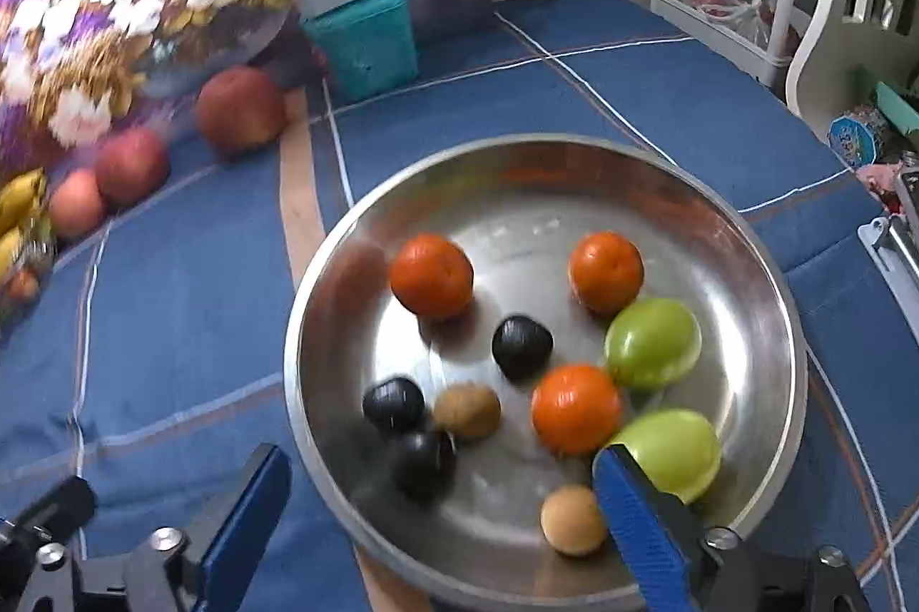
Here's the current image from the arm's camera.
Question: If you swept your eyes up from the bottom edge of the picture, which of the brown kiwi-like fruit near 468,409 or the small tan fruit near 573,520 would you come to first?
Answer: the small tan fruit

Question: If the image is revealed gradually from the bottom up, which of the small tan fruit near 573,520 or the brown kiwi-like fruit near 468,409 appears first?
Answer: the small tan fruit

